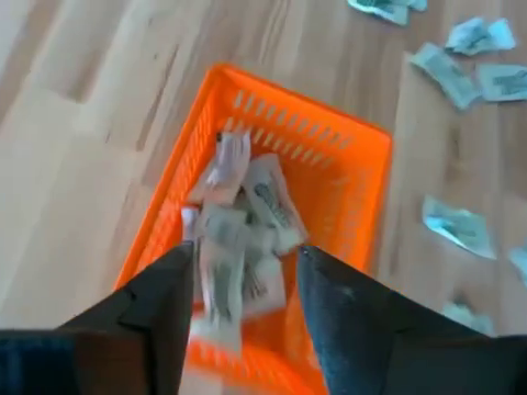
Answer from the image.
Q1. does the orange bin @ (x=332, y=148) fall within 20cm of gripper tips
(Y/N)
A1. Y.

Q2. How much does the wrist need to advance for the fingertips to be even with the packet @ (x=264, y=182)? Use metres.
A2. 0.128m.

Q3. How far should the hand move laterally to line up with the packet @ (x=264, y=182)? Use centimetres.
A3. 1.9cm to the right.

